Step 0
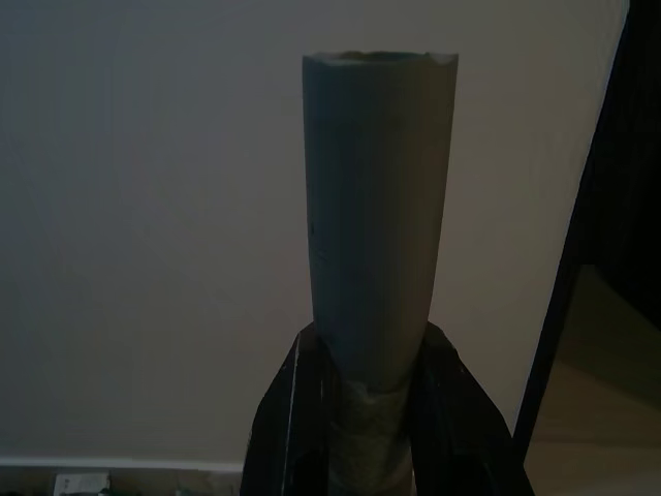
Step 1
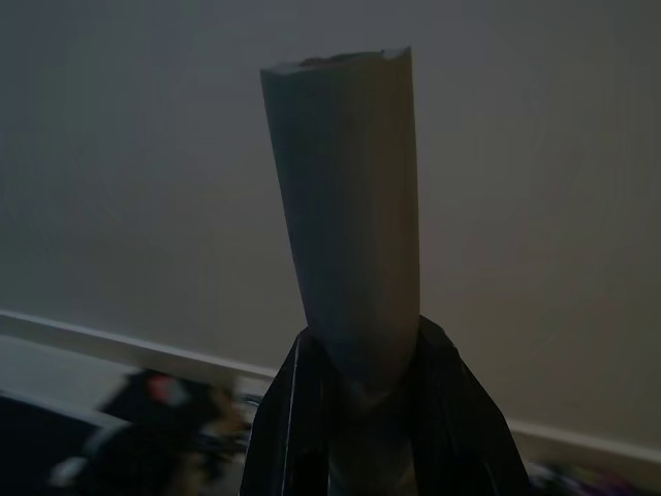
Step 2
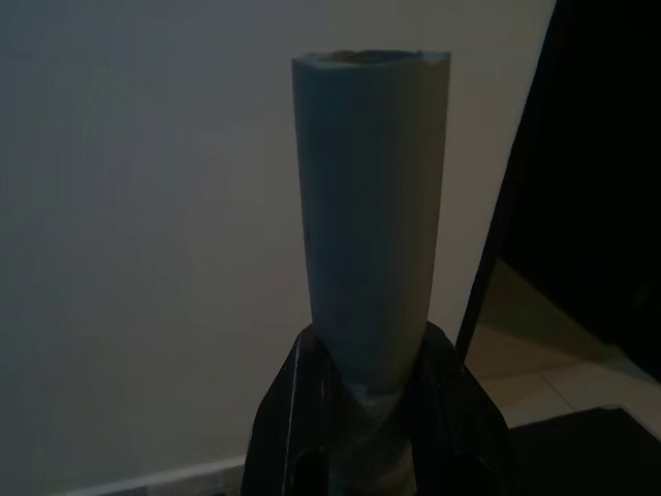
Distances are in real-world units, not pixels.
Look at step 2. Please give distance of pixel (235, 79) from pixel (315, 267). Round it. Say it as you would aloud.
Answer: Sixteen inches
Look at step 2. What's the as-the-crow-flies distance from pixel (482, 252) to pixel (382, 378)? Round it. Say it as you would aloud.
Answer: Twenty-three inches
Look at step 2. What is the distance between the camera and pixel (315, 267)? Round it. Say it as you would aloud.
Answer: Three inches
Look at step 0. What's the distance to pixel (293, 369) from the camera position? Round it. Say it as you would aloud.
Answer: Three inches
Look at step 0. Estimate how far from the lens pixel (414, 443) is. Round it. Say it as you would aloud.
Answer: Three inches
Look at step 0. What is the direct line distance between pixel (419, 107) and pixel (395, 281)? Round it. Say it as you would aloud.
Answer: One inch
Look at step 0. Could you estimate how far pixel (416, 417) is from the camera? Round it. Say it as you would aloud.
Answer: Three inches
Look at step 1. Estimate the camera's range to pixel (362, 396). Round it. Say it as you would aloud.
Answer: Three inches
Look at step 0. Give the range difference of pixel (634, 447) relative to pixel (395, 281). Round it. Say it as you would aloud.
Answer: Thirty-two inches
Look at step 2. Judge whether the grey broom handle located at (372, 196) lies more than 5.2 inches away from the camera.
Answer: Nope
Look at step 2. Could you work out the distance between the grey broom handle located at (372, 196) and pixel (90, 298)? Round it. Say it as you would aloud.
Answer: Twenty inches
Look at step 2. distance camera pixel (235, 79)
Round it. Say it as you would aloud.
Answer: Seventeen inches
